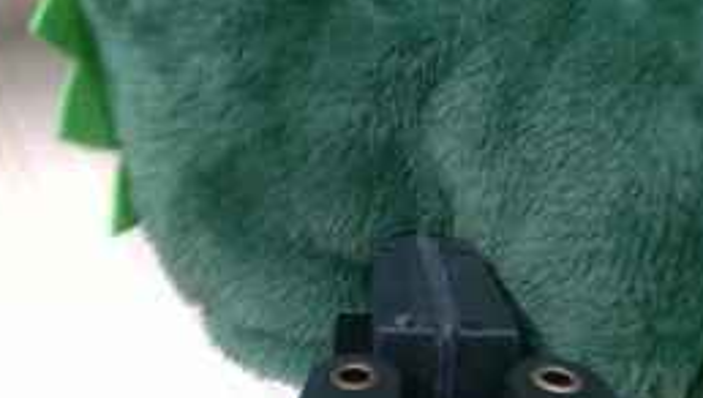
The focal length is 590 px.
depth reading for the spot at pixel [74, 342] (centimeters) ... 15
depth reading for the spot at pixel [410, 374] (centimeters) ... 7
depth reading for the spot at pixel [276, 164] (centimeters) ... 12
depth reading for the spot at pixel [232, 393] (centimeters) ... 14
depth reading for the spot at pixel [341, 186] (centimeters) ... 11
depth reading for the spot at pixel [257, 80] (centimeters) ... 11
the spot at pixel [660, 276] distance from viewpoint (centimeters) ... 10
